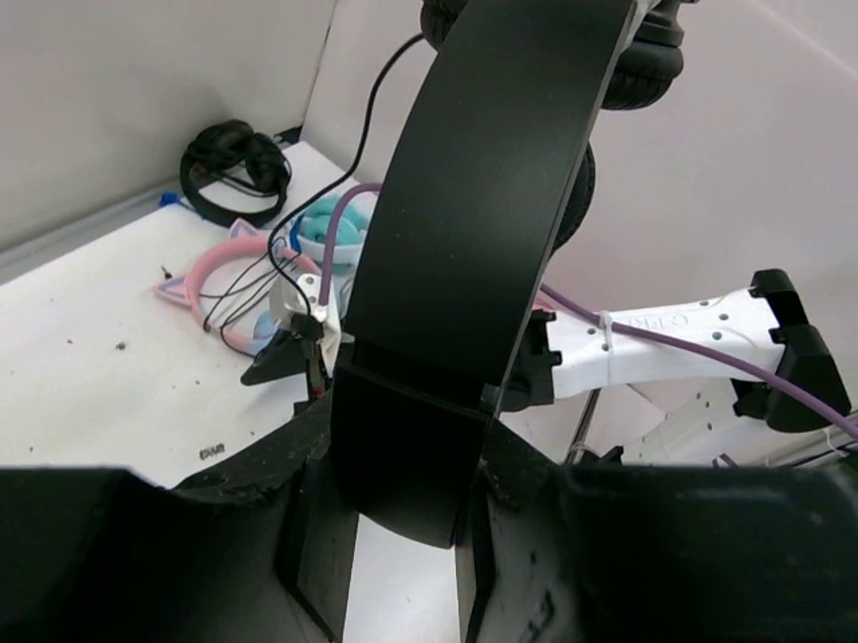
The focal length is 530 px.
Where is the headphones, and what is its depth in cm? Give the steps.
Pixel: (228, 144)
Edge pixels: (196, 137), (274, 216)
Size in pixels = √((274 - 196)² + (216 - 137)²) = 111 px
Actual size ≈ 16.5 cm
Depth = focal length · actual size / size in pixels = 530 · 16.5 / 111 = 78.8 cm
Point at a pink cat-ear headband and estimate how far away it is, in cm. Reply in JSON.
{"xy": [246, 241], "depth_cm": 74.1}
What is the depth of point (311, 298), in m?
0.395
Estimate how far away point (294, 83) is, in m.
0.899
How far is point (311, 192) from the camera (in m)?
0.911
